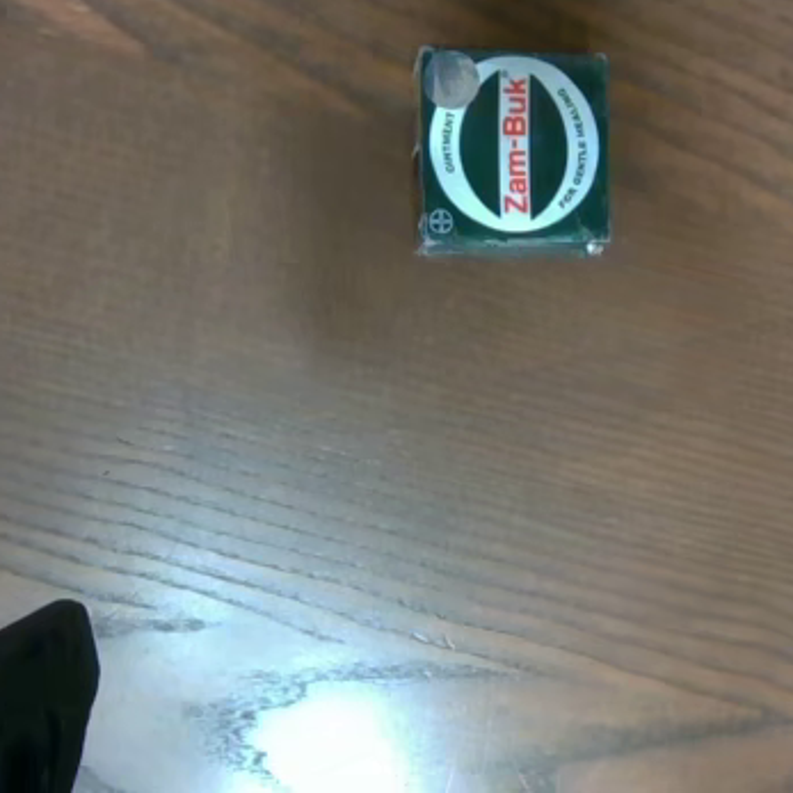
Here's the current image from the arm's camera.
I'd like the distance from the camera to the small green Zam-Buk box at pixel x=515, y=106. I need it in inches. About 9.4 inches.
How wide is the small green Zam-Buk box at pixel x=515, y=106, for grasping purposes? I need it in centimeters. About 6.1 centimeters.
